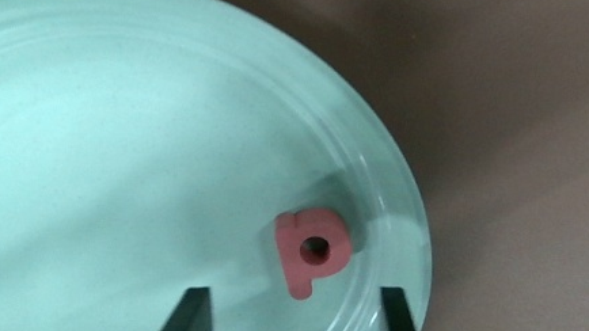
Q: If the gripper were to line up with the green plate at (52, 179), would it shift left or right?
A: Left
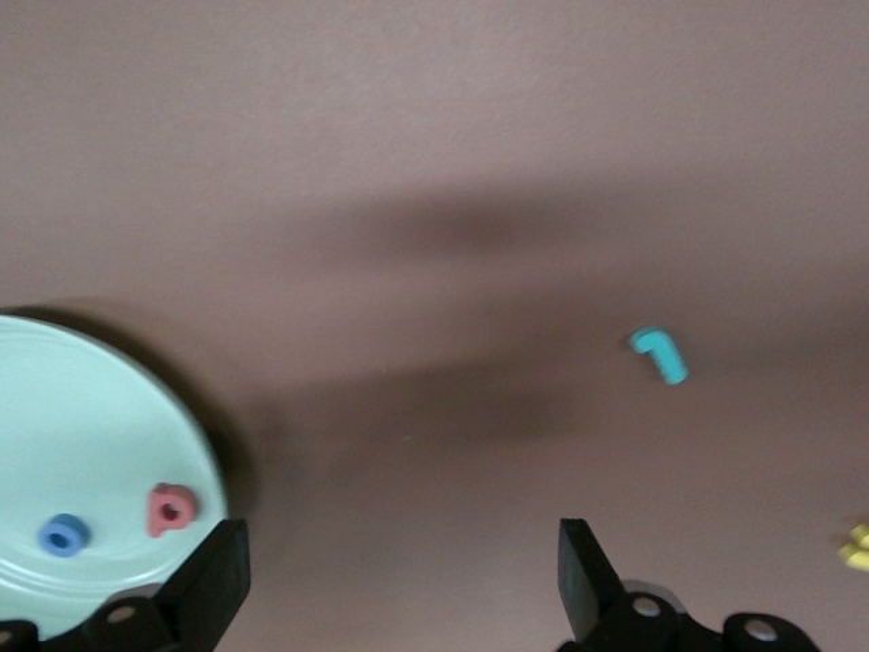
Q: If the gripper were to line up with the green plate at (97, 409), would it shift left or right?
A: Left
